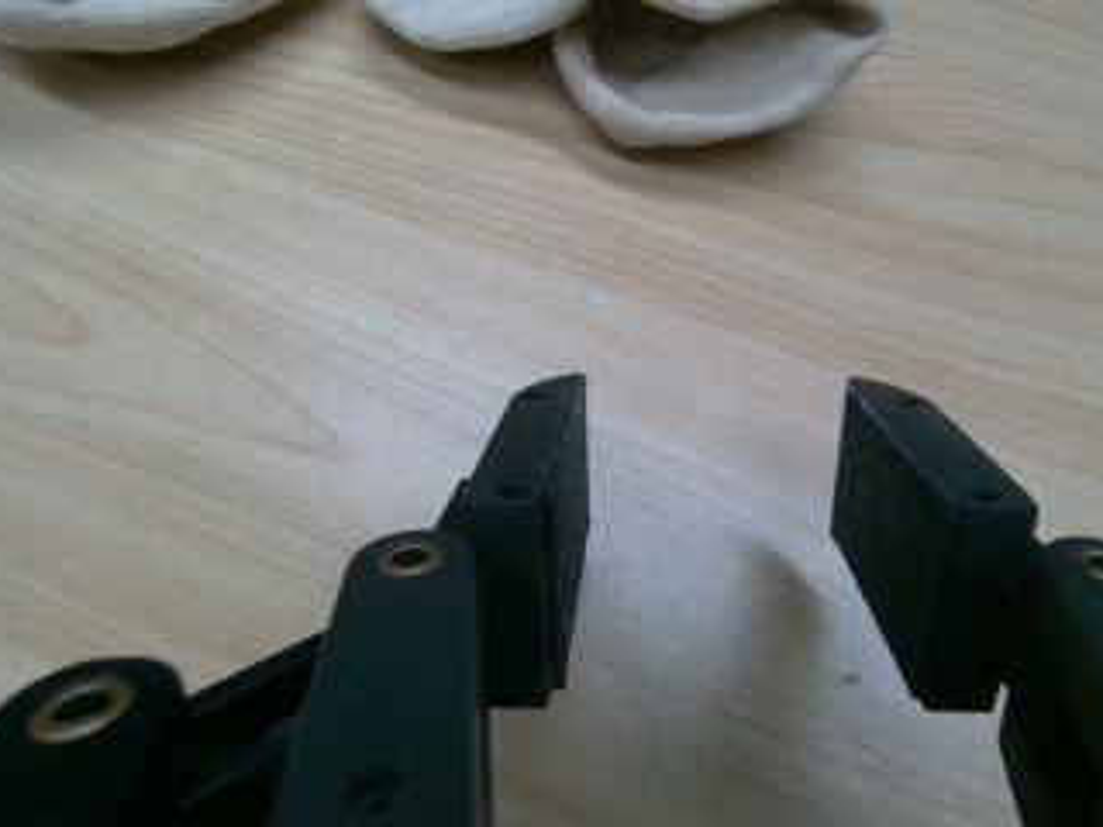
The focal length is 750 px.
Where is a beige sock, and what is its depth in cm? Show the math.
Location: (694, 74)
Edges: (563, 74), (849, 74)
Size in pixels = 849 - 563 = 286 px
Physical size ≈ 5.9 cm
Depth = focal length * physical size / size in pixels = 750 * 5.9 / 286 = 15.5 cm
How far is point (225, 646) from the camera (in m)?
0.102
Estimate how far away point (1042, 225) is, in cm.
17.1
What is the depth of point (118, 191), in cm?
14.2
